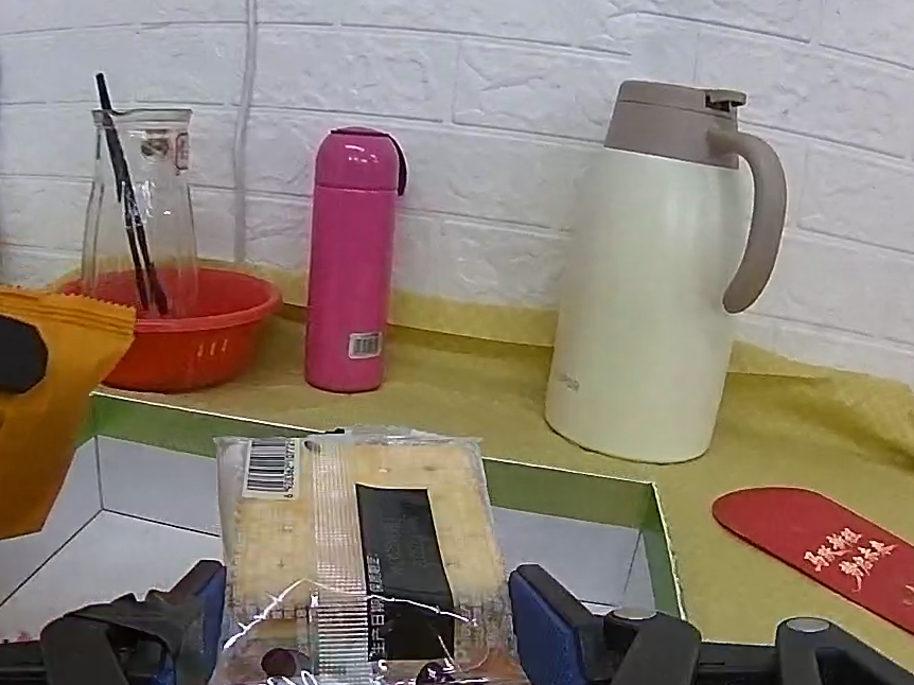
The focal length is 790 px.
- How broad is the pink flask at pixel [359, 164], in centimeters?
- 6 centimeters
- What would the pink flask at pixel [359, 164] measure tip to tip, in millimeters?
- 201 millimeters
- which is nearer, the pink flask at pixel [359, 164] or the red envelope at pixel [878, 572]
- the red envelope
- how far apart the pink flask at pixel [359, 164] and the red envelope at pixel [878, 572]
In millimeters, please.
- 449 millimeters
